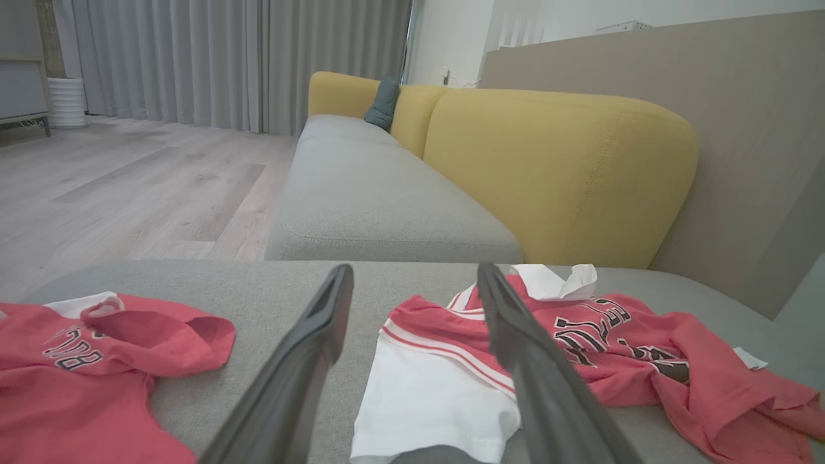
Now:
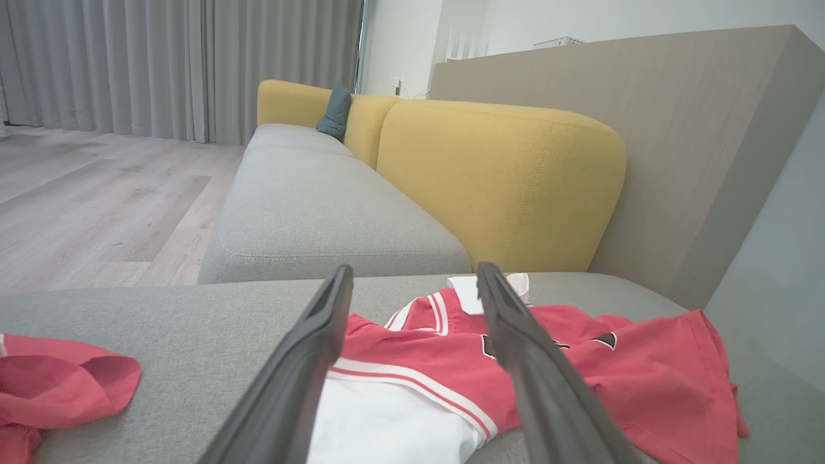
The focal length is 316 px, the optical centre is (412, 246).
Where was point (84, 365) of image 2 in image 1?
[188, 323]
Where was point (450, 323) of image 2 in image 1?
hidden
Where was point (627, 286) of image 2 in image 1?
[694, 286]
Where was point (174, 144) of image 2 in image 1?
[231, 134]
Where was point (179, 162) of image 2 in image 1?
[236, 151]
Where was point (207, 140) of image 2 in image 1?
[261, 131]
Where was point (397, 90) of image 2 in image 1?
[445, 80]
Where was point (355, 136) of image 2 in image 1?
[402, 126]
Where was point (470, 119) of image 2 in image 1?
[528, 108]
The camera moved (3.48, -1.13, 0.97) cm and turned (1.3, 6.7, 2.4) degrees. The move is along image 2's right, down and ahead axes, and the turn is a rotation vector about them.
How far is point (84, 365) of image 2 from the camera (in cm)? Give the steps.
Same point in image 1: (188, 323)
Lens distortion: too large to triangulate
Depth ~ 22.7 cm
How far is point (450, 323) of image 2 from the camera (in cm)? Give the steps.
Same point in image 1: hidden, so can't triangulate
Depth ~ 35.8 cm
